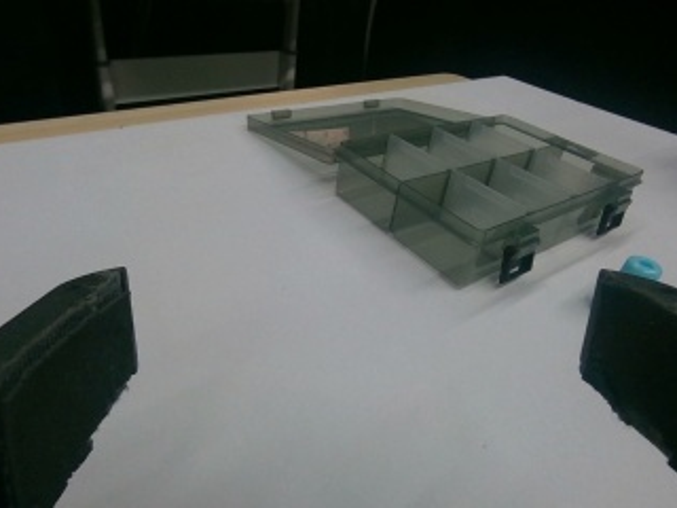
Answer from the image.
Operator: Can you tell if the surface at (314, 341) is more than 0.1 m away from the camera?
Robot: yes
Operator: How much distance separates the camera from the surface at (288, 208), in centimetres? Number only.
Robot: 32.6
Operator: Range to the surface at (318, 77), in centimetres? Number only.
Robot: 202.7
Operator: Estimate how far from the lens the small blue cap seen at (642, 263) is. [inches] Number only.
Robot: 10.2
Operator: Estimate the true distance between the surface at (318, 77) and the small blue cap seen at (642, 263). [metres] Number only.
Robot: 1.951
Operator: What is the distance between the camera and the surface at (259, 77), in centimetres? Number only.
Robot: 194.9
